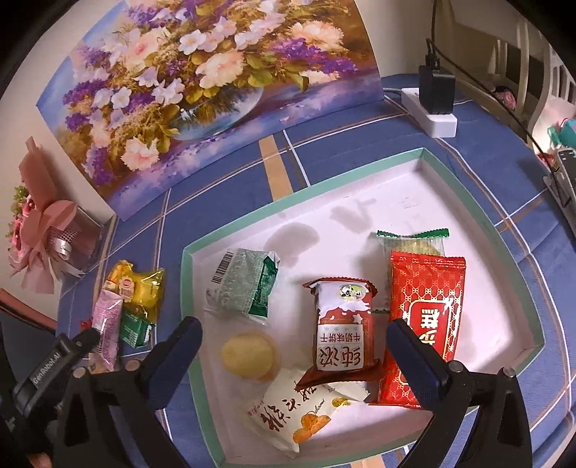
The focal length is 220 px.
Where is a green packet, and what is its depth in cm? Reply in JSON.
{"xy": [245, 281], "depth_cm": 18.4}
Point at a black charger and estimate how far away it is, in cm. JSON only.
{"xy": [436, 97], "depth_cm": 18.5}
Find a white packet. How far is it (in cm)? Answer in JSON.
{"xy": [299, 418], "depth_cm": 12.7}
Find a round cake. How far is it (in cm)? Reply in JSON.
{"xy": [248, 355], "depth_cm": 16.5}
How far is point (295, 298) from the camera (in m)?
0.193
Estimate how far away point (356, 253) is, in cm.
19.4
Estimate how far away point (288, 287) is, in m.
0.200
